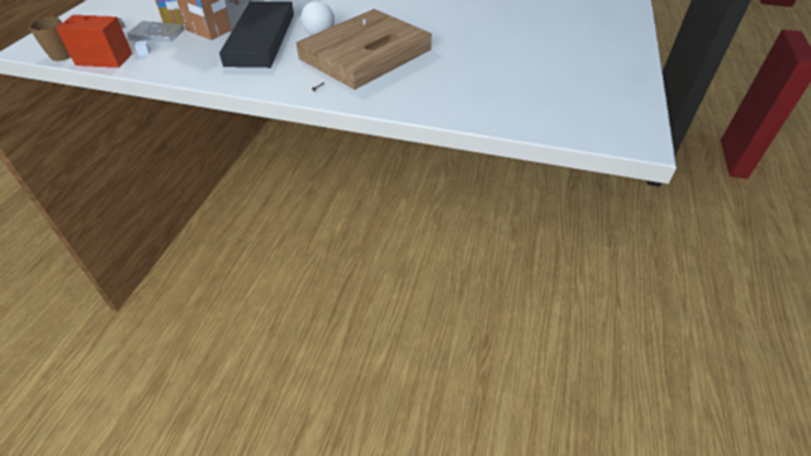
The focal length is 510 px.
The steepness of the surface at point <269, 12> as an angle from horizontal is 0 deg.
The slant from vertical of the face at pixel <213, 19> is 1 deg.
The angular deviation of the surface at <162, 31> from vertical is 87 deg.
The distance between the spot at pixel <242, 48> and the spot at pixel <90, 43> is 229 millimeters.
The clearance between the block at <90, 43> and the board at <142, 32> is 48 millimeters.
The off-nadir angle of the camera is 43 deg.
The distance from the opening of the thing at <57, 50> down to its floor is 49 millimeters.
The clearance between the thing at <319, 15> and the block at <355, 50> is 11 millimeters.
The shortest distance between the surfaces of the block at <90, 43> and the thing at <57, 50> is 15 millimeters.
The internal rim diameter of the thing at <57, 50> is 43 millimeters.
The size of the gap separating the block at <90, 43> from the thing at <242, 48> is 161 millimeters.
